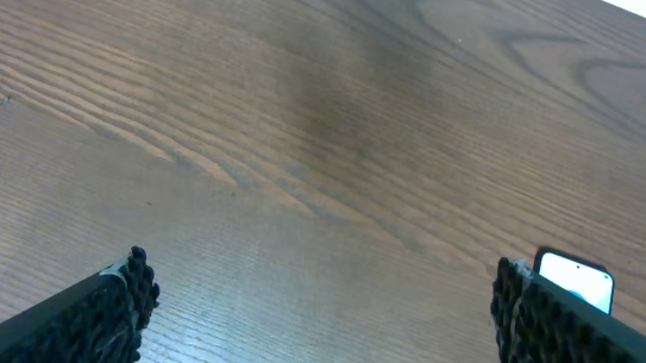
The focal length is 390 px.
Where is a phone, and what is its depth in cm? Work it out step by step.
Pixel: (576, 274)
Edges: (538, 251), (613, 295)
Span in pixels = sqrt((613 - 538)^2 + (295 - 251)^2) = 87 px
Physical span: about 7.6 cm
Distance = focal length * physical span / span in pixels = 390 * 7.6 / 87 = 34.1 cm
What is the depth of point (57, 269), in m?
0.311
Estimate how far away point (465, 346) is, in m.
0.336
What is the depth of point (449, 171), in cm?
37.4
